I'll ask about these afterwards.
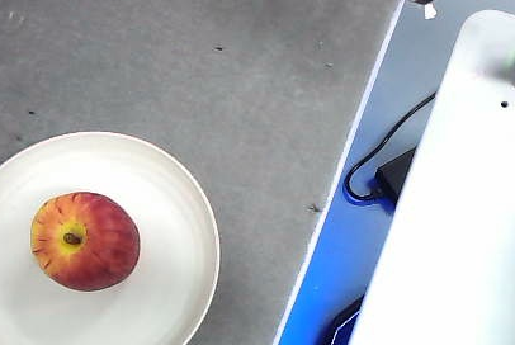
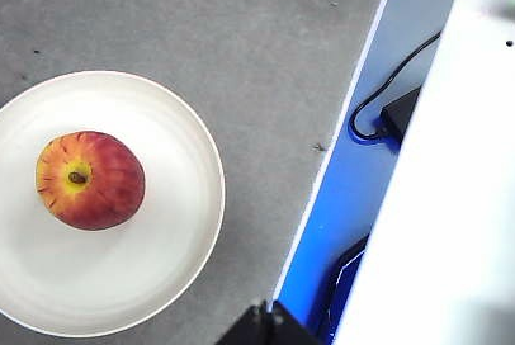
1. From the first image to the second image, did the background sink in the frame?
no
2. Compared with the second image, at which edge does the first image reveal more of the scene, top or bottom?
top
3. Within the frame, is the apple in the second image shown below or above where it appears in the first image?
above
